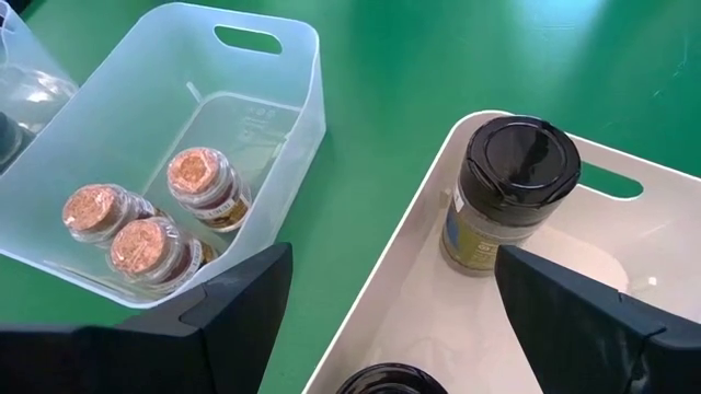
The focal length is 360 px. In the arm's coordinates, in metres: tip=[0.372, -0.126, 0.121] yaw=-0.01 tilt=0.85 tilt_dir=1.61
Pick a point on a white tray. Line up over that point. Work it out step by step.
White tray: at (427, 322)
Where the gripper would land: (383, 328)
Gap right in the image ~ 0.027 m
Gap up in the image ~ 0.004 m
Image right, in the arm's axes = (cos(yaw), sin(yaw)) = (cos(-0.01), sin(-0.01)) = (1.000, -0.010)
Image up, in the arm's axes = (-sin(yaw), cos(yaw)) = (0.010, 1.000)
Move = gap right * image right + gap up * image up = 0.027 * (1.000, -0.010) + 0.004 * (0.010, 1.000) = (0.027, 0.004) m
Goal = tip + move = (0.372, -0.126) + (0.027, 0.004) = (0.399, -0.122) m
Length of the move = sqrt(0.027**2 + 0.004**2) = 0.027 m
Lined up to begin with (within 0.02 m)? 0.027 >= 0.02, so no
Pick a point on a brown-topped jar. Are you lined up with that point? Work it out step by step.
Brown-topped jar: at (210, 192)
Where the gripper would land: (383, 328)
Gap right in the image ~ -0.101 m
Gap up in the image ~ 0.071 m
Image right, in the arm's axes = (cos(yaw), sin(yaw)) = (cos(-0.01), sin(-0.01)) = (1.000, -0.010)
Image up, in the arm's axes = (-sin(yaw), cos(yaw)) = (0.010, 1.000)
Move = gap right * image right + gap up * image up = -0.101 * (1.000, -0.010) + 0.071 * (0.010, 1.000) = (-0.100, 0.072) m
Goal = tip + move = (0.372, -0.126) + (-0.100, 0.072) = (0.272, -0.054) m
Length of the move = sqrt((-0.100)**2 + 0.072**2) = 0.123 m
Lined up (within 0.02 m)? 0.123 >= 0.02, so no
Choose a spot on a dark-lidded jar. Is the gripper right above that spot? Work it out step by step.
Dark-lidded jar: at (521, 163)
Where the gripper would land: (383, 328)
Gap right in the image ~ 0.057 m
Gap up in the image ~ 0.046 m
Image right, in the arm's axes = (cos(yaw), sin(yaw)) = (cos(-0.01), sin(-0.01)) = (1.000, -0.010)
Image up, in the arm's axes = (-sin(yaw), cos(yaw)) = (0.010, 1.000)
Move = gap right * image right + gap up * image up = 0.057 * (1.000, -0.010) + 0.046 * (0.010, 1.000) = (0.057, 0.045) m
Goal = tip + move = (0.372, -0.126) + (0.057, 0.045) = (0.429, -0.081) m
Length of the move = sqrt(0.057**2 + 0.045**2) = 0.073 m
Lined up (within 0.02 m)? 0.073 >= 0.02, so no
